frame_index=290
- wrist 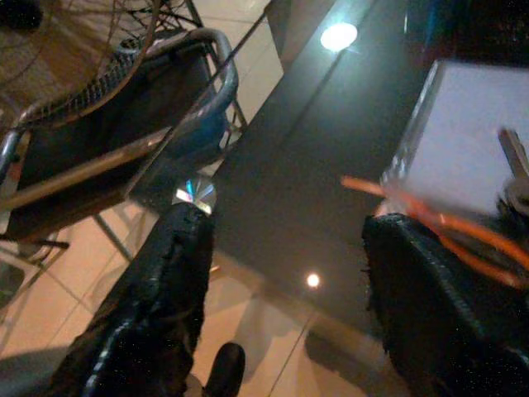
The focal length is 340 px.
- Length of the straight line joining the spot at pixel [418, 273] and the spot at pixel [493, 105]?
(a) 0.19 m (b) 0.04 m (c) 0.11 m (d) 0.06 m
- (c)
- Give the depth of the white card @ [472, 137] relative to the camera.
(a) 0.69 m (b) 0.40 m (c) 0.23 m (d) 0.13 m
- (d)
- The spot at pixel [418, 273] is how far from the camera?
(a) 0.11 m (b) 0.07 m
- (b)
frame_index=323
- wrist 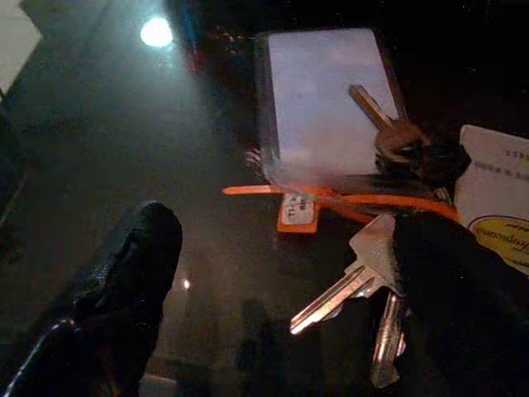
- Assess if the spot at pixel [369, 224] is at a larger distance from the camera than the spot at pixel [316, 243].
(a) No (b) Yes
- (a)
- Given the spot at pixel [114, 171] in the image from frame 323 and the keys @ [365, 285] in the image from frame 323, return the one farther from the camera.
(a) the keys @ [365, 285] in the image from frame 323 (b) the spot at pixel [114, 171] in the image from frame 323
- (b)
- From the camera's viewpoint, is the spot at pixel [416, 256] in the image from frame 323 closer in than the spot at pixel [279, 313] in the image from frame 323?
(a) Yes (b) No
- (a)
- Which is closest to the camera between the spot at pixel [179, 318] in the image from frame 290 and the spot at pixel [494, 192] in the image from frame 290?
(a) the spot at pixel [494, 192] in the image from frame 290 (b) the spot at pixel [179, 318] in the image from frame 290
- (b)
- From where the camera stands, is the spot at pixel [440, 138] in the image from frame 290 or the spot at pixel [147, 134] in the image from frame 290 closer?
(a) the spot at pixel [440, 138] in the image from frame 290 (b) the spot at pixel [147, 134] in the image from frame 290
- (a)
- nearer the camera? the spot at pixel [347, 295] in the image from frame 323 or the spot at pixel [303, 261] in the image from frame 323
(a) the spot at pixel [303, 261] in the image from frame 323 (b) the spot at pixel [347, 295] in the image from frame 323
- (b)
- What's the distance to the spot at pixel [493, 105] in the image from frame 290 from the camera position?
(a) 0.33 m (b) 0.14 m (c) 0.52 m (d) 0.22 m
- (b)
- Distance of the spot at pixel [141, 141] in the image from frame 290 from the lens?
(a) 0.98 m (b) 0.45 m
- (b)
